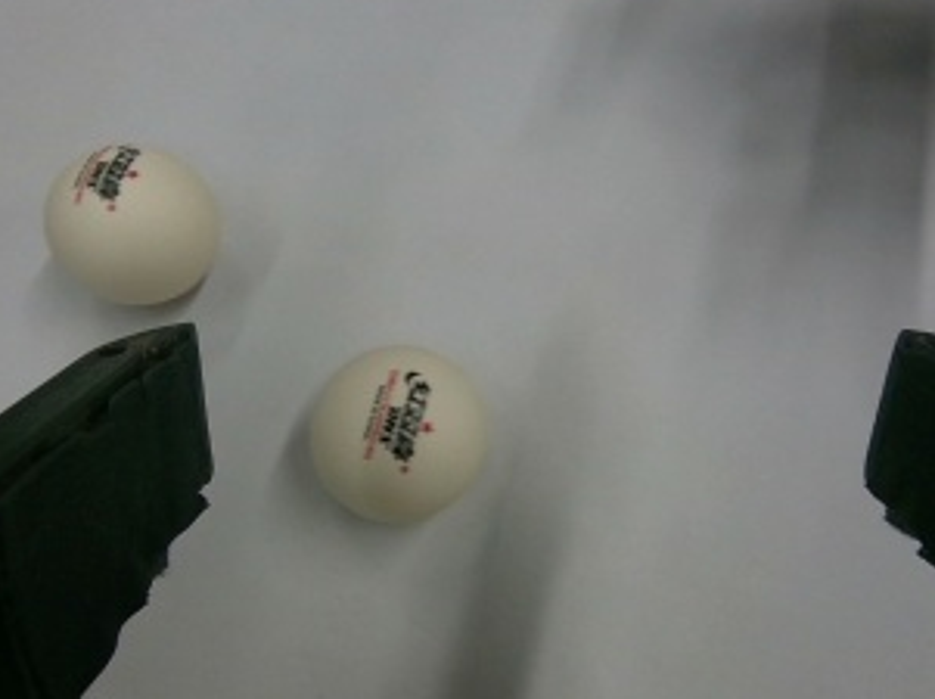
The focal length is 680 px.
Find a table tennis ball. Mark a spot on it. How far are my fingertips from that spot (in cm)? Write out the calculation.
Where the fingertips would meet: at (536, 365), depth: about 11.2 cm
Table tennis ball: at (128, 203), depth: about 15.3 cm
Forward = object depth - fingertip depth = 15.3 - 11.2 = 4.1 cm
Right of the fingertips: about -8.9 cm
Down from the fingertips: about -3.4 cm
Total distance = sqrt(forward^2 + right^2 + down^2) = sqrt(4.1^2 + (-8.9)^2 + (-3.4)^2) = 10.4 cm
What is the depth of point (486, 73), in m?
0.227
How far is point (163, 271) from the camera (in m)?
0.162
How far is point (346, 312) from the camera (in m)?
0.187
